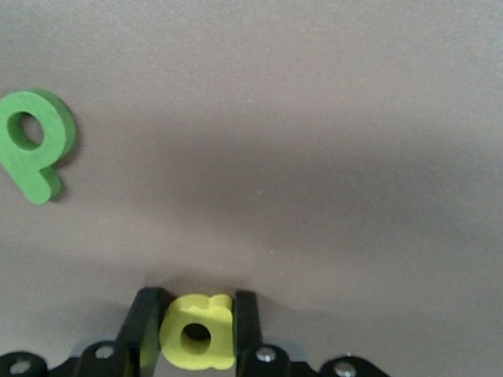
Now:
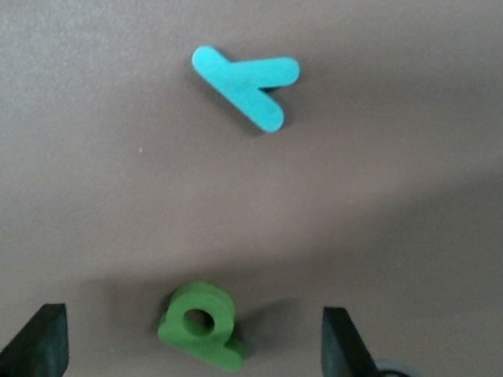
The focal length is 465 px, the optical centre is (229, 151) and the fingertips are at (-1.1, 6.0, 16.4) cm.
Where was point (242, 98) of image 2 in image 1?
out of view
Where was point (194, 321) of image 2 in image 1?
[23, 128]
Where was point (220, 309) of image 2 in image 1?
[57, 129]
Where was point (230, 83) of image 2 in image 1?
out of view
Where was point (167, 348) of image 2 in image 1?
out of view
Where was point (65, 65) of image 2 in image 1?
out of view
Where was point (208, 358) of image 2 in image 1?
[16, 175]
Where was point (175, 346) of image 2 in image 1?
out of view
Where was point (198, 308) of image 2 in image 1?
[34, 114]
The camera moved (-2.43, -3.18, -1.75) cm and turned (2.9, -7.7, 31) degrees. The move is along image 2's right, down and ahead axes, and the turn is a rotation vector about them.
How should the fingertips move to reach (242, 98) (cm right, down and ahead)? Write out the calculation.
In image 1: out of view, so can't triangulate
Depth by eye ≈ 14.5 cm
Right of the camera = (x − centre x) × depth ÷ focal length = (242 − 229) × 14.5 ÷ 465 = 0.4 cm
Down from the camera = (y − centre y) × depth ÷ focal length = (98 − 151) × 14.5 ÷ 465 = -1.7 cm
Offset = (right, down, depth) − fingertips = (0.4, -1.7, 14.5) − (-1.1, 6.0, 16.4) = (1.5, -7.7, -1.9) cm
Between the fingers? no
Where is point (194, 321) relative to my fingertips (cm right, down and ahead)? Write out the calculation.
In image 1: (23, 128)
Lens distortion: small
Corrected for the turn = (23, 128) rotated by (-2.9, 7.7, -31) degrees = (113, 240)
Shift in x = 113 − 194 = -81 px
Pixels from centre = 113 − 229 = -116 px
Depth = (focal length × move right − pixels from centre × move ahead) ÷ shift = (465 × (-2.43) − (-116) × (-1.75)) ÷ (-81) = (-1129.95 − 203) ÷ (-81) = -1332.95 ÷ (-81) = 16.5 cm
Right of the camera = (x − centre x) × depth ÷ focal length = (194 − 229) × 16.5 ÷ 465 = -1.2 cm
Down from the camera = (y − centre y) × depth ÷ focal length = (321 − 151) × 16.5 ÷ 465 = 6.0 cm
Offset = (right, down, depth) − fingertips = (-1.2, 6.0, 16.5) − (-1.1, 6.0, 16.4) = (-0.1, 0.0, 0.1) cm
Between the fingers? yes
